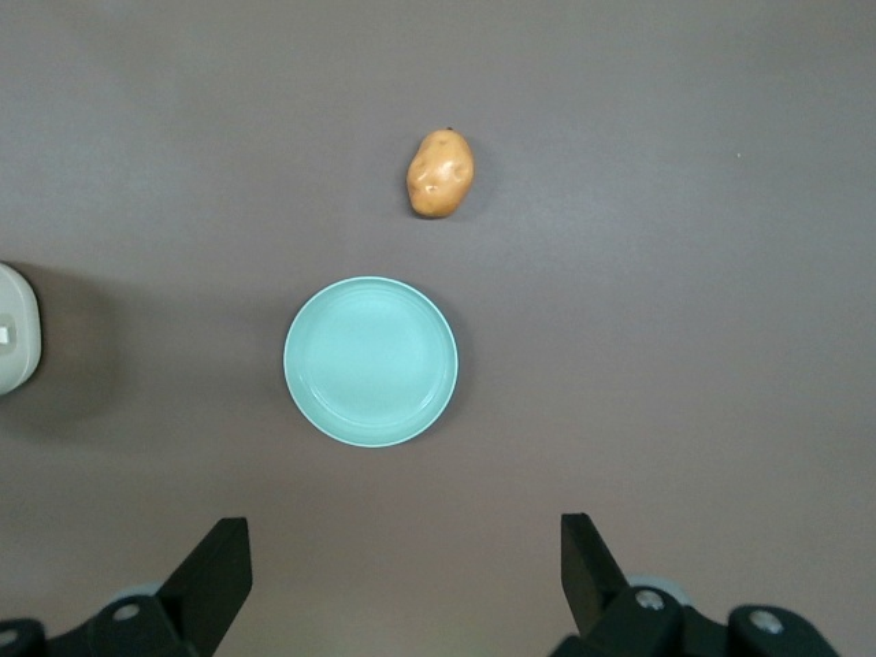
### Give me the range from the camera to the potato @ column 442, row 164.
roughly 53.7 centimetres

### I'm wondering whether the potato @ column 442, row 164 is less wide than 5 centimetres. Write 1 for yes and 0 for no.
0

